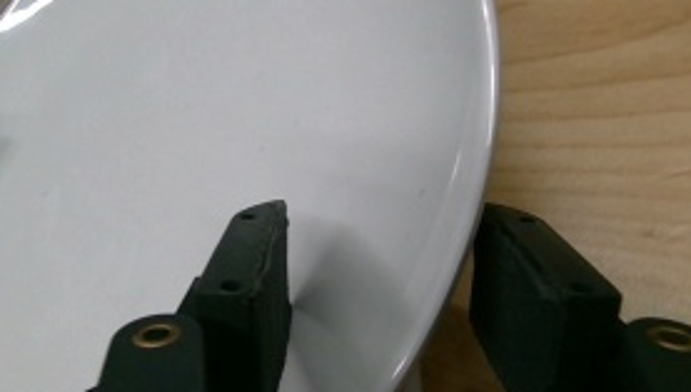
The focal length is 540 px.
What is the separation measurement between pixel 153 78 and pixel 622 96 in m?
0.142

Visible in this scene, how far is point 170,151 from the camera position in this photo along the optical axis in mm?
170

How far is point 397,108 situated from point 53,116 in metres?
0.146

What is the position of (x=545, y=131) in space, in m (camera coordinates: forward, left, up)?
(0.140, -0.051, 0.016)

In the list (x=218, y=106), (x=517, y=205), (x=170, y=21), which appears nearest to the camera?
(x=517, y=205)

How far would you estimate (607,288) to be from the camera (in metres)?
0.069

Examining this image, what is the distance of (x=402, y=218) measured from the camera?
0.329ft

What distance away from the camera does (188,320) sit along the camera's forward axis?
0.069 metres

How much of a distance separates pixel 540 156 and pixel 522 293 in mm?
67

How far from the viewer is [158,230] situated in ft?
0.520

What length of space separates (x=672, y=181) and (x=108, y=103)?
17.2 cm

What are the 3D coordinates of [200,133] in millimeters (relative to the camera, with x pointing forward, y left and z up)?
(166, 44, 19)

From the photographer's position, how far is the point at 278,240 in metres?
0.090

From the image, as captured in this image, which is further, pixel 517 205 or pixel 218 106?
pixel 218 106

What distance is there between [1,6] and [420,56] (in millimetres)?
377

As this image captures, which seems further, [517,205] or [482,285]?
[517,205]

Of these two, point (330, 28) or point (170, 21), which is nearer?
point (330, 28)

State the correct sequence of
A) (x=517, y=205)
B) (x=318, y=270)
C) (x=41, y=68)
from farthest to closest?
(x=41, y=68) → (x=517, y=205) → (x=318, y=270)

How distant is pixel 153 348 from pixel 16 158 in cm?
16.8

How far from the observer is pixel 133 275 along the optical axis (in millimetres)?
152

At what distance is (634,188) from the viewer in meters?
0.121

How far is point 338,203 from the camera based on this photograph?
117 millimetres

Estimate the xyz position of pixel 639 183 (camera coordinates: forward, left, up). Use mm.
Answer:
(122, -66, 3)
